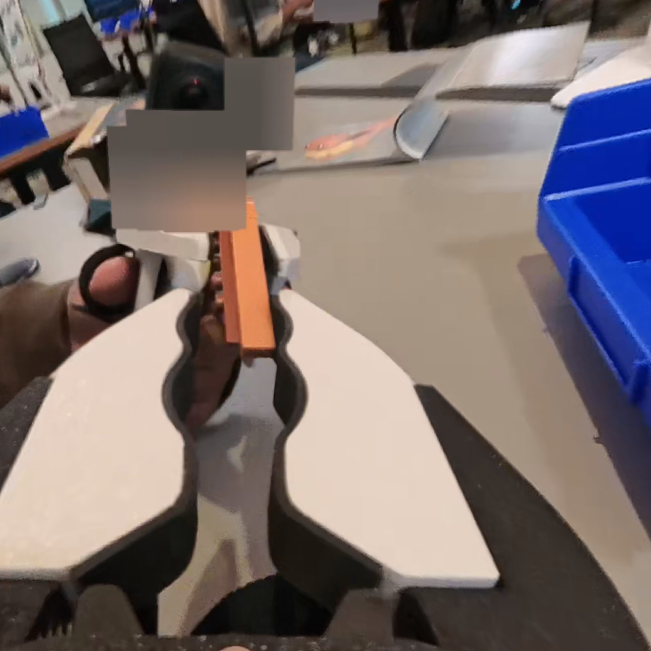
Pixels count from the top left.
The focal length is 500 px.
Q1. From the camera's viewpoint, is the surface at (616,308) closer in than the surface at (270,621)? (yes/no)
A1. no

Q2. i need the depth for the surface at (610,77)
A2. 576 mm

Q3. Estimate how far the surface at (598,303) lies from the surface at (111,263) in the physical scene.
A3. 222 mm

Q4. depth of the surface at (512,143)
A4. 511 mm

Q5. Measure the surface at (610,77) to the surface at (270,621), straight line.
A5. 606 mm

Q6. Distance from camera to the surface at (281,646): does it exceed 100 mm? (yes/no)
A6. no

